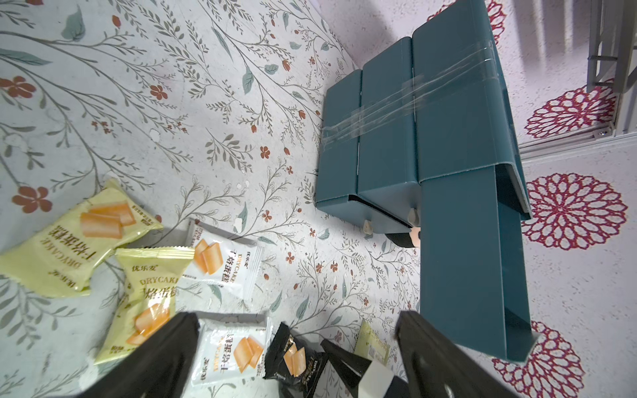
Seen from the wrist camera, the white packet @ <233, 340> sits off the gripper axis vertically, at 12 centimeters down.
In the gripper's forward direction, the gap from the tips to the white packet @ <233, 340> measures 7 centimeters.
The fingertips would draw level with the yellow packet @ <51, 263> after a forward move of 5 centimeters.
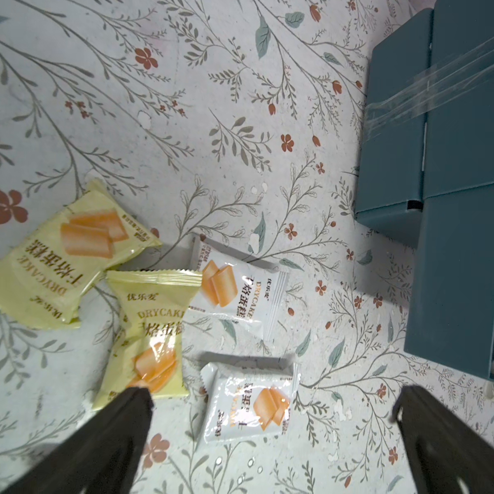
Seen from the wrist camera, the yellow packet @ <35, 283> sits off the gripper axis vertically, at 1 centimeter up.
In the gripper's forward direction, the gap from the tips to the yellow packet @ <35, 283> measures 5 centimeters.
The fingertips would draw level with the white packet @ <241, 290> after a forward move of 11 centimeters.
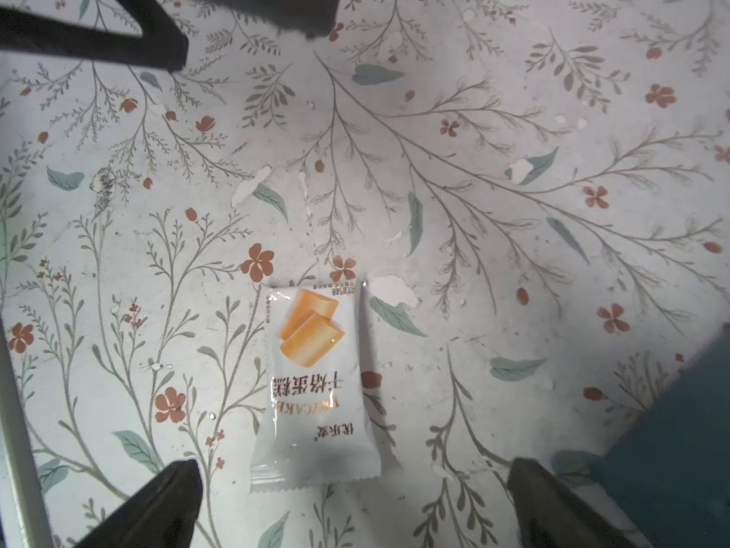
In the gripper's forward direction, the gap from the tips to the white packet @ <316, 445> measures 4 centimeters.
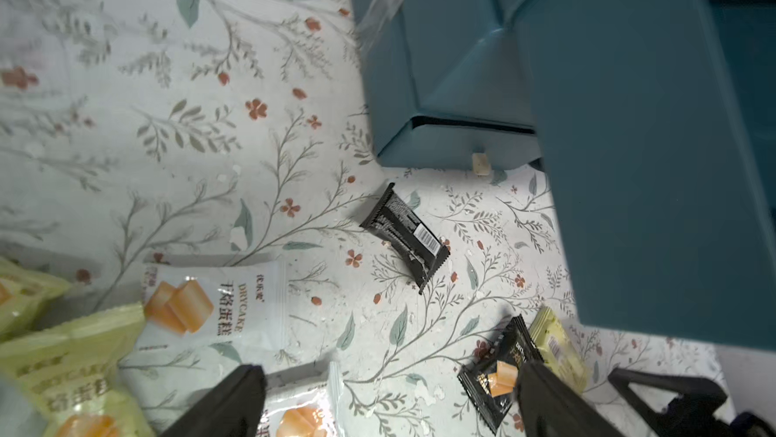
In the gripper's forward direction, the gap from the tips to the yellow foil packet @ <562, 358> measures 14 centimeters.
